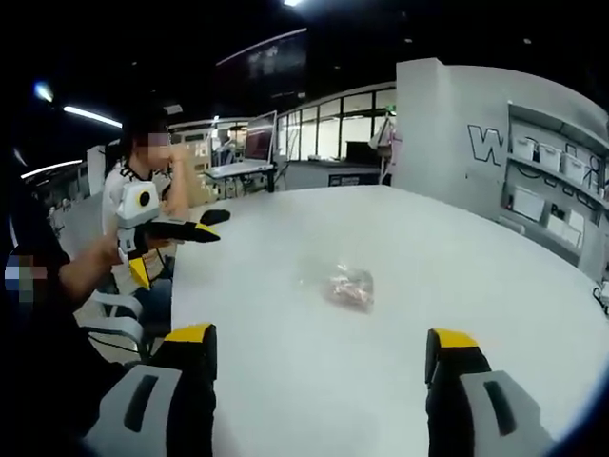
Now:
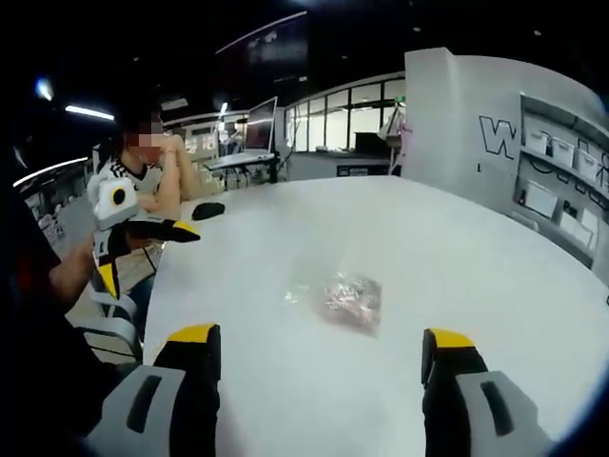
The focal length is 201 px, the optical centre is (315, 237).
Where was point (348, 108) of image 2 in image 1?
[340, 116]
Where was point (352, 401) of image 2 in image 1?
[358, 363]
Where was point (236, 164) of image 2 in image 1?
[238, 173]
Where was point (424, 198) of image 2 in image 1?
[412, 205]
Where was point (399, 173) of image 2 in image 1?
[389, 182]
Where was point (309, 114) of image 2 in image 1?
[301, 123]
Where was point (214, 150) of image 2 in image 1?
[207, 158]
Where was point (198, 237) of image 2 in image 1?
[218, 238]
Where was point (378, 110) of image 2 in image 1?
[369, 120]
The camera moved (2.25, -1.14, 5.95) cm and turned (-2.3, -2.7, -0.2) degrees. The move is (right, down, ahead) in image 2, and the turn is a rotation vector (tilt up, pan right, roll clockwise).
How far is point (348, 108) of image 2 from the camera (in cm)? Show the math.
Match in image 1: (340, 116)
Lens distortion: too large to triangulate
Estimated depth ≈ 387.5 cm
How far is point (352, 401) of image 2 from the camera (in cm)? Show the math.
Match in image 1: (358, 363)
Lens distortion: too large to triangulate
Estimated depth ≈ 12.7 cm
